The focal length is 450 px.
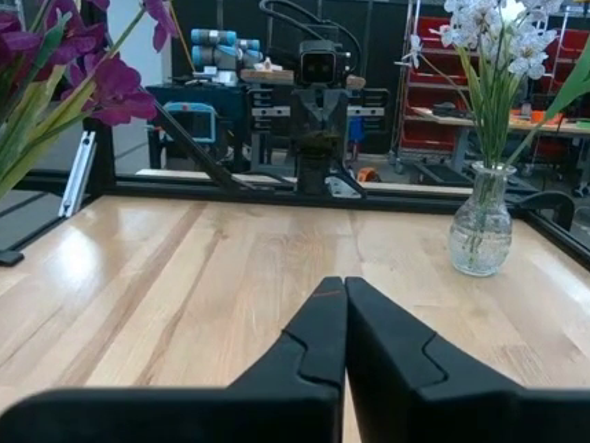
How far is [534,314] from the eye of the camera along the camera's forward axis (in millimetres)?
465

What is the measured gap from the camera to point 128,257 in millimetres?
543

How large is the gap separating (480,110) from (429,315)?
231 millimetres

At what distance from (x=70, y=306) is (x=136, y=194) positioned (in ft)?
1.180

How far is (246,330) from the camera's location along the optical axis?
413 millimetres

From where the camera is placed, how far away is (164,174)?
863mm

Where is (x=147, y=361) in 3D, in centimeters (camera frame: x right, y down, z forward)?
(-12.1, 11.5, 36.7)

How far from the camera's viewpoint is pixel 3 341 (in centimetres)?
37.9

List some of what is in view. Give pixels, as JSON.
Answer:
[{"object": "clear glass vase", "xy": [479, 224]}]

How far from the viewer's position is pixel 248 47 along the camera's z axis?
122.37 inches

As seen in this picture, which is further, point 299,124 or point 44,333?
point 299,124

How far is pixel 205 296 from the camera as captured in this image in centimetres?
46.8

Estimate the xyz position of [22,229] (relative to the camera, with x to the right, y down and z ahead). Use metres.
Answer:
(-0.372, 0.010, 0.608)

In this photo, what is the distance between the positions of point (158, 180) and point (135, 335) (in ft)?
1.495

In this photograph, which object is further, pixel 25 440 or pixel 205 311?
pixel 205 311

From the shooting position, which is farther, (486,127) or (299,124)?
(299,124)

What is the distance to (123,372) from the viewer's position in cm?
35.3

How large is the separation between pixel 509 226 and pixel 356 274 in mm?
196
